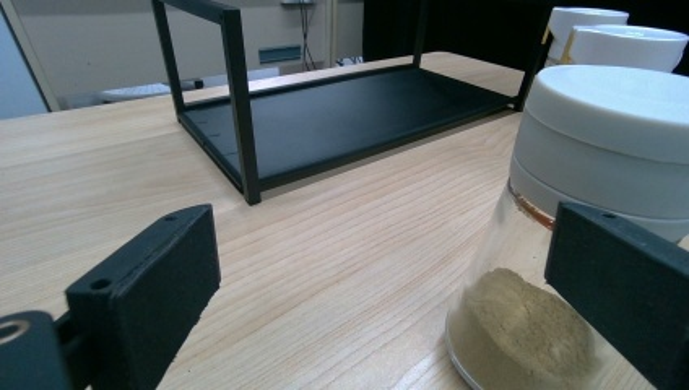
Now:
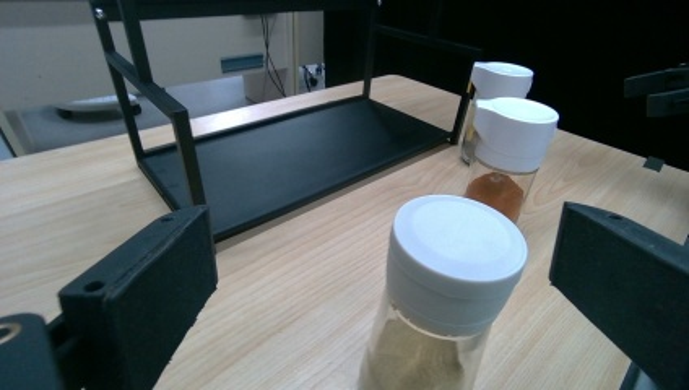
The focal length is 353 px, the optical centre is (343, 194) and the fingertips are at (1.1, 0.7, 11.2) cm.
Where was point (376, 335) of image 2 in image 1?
[472, 280]
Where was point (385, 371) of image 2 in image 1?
[490, 320]
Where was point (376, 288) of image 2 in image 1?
[449, 243]
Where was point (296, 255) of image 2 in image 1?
[352, 207]
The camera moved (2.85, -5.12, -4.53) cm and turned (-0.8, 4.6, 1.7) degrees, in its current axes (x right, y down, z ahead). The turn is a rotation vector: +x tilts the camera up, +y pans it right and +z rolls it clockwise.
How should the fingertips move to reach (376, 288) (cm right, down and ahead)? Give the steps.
Match in image 1: (449, 243)
Lens distortion: small
With the camera's turn undone = (449, 243) rotated by (0.8, -4.6, -1.7) degrees = (420, 234)
Disparity in y = 234 − 288 = -54 px
Pixels from centre = 234 − 194 = 40 px
Depth = (focal length × move down − pixels from centre × move ahead) ÷ disparity = (353 × (-5.12) − 40 × (-4.53)) ÷ (-54) = (-1807.36 − (-181.2)) ÷ (-54) = -1626.16 ÷ (-54) = 30.1 cm
Right of the camera = (x − centre x) × depth ÷ focal length = (376 − 343) × 30.1 ÷ 353 = 2.8 cm
Down from the camera = (y − centre y) × depth ÷ focal length = (288 − 194) × 30.1 ÷ 353 = 8.0 cm
Offset = (right, down, depth) − fingertips = (2.8, 8.0, 30.1) − (1.1, 0.7, 11.2) = (1.7, 7.3, 18.9) cm
Is that point where the fingertips would close? no
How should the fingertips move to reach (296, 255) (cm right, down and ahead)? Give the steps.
Match in image 1: (352, 207)
Lens distortion: small
With the camera's turn undone = (352, 207) rotated by (0.8, -4.6, -1.7) degrees = (324, 202)
Disparity in y = 202 − 255 = -53 px
Pixels from centre = 202 − 194 = 8 px
Depth = (focal length × move down − pixels from centre × move ahead) ÷ disparity = (353 × (-5.12) − 8 × (-4.53)) ÷ (-53) = (-1807.36 − (-36.24)) ÷ (-53) = -1771.12 ÷ (-53) = 33.4 cm
Right of the camera = (x − centre x) × depth ÷ focal length = (296 − 343) × 33.4 ÷ 353 = -4.4 cm
Down from the camera = (y − centre y) × depth ÷ focal length = (255 − 194) × 33.4 ÷ 353 = 5.8 cm
Offset = (right, down, depth) − fingertips = (-4.4, 5.8, 33.4) − (1.1, 0.7, 11.2) = (-5.5, 5.1, 22.2) cm
Is that point where the fingertips would close? no
